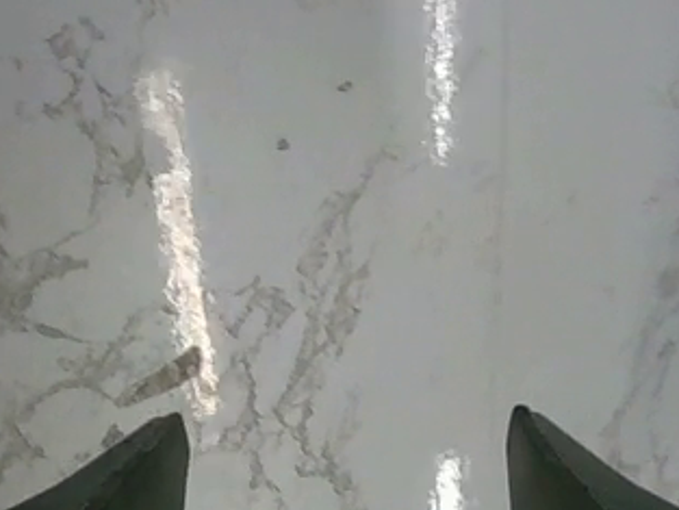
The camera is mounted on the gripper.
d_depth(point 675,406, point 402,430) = 2.6 inches.
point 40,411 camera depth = 8.6 inches.
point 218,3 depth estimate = 8.2 inches.
